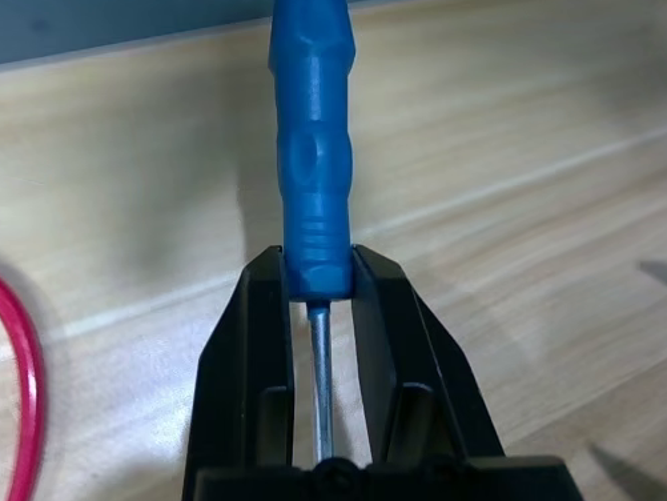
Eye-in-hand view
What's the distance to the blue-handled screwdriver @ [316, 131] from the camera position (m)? The camera is separated from the blue-handled screwdriver @ [316, 131] by 0.122 meters.
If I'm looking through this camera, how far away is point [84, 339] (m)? Point [84, 339] is at a depth of 0.154 meters.
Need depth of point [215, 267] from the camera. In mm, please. Point [215, 267] sits 174 millimeters from the camera.
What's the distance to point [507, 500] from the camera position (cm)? In camera coordinates, point [507, 500] has a depth of 6.4 centimeters.
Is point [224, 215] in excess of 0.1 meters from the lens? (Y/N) Y.
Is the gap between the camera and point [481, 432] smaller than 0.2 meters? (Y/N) Y.
